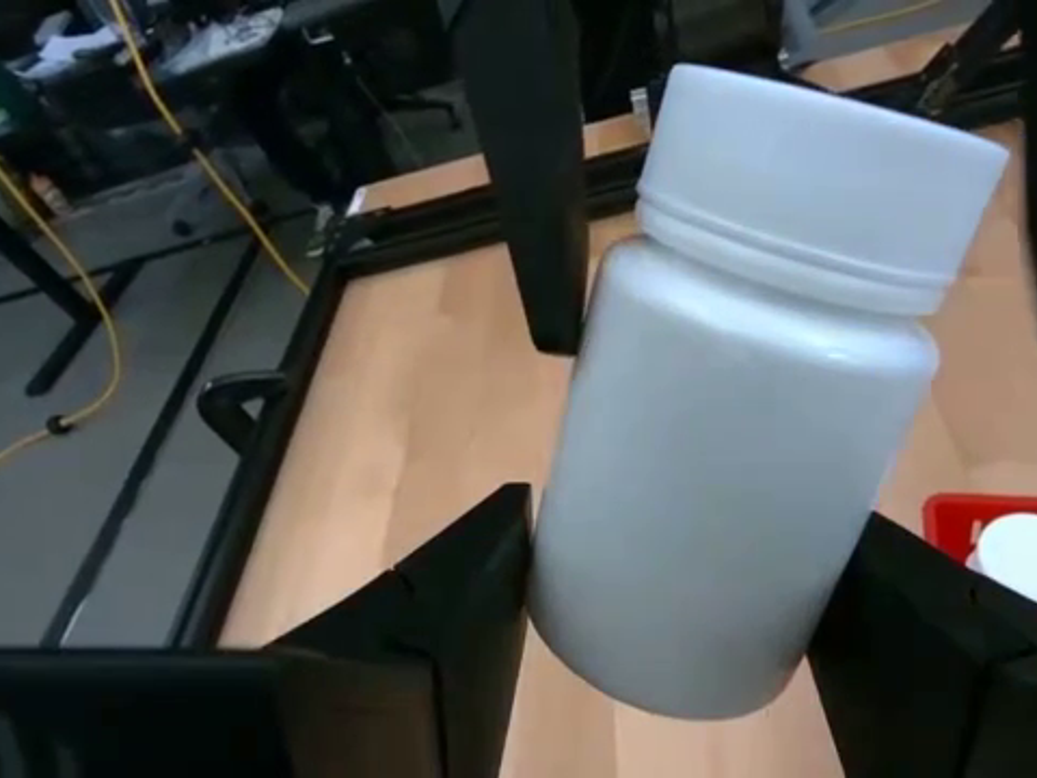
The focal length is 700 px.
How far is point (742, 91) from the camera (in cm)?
6.9
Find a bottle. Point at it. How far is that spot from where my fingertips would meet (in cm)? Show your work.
Where the fingertips would meet: at (639, 519), depth ≈ 11.0 cm
Bottle: at (757, 359), depth ≈ 7.0 cm
Forward = object depth - fingertip depth = 7.0 - 11.0 = -4.0 cm
Right of the fingertips ≈ 0.8 cm
Down from the fingertips ≈ -2.3 cm
Distance = √(forward² + right² + down²) = √((-4.0)² + 0.8² + (-2.3)²) = 4.7 cm
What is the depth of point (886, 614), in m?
0.071
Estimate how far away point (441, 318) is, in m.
0.592
